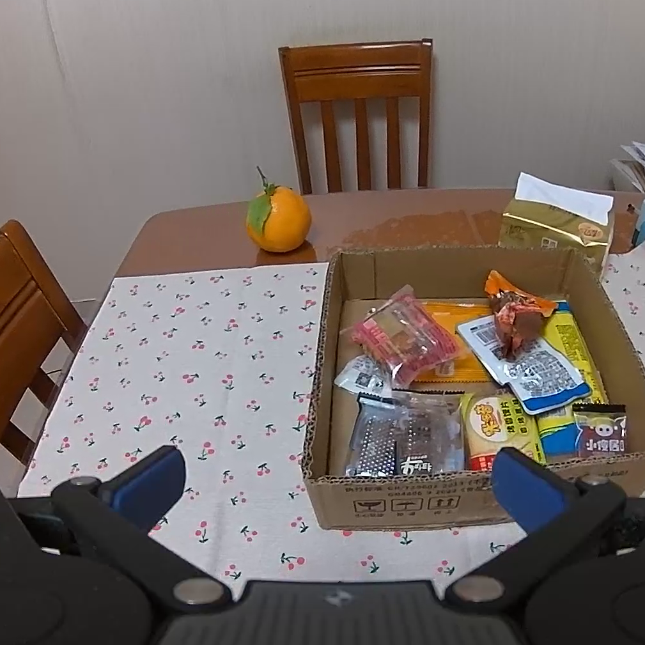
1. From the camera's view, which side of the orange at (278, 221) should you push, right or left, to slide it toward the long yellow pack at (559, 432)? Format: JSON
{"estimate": "left"}
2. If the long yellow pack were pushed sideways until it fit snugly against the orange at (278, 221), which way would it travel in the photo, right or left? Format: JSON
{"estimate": "left"}
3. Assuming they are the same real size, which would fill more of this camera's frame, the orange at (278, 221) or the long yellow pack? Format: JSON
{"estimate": "the long yellow pack"}
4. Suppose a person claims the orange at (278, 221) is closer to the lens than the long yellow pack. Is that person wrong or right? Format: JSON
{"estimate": "wrong"}
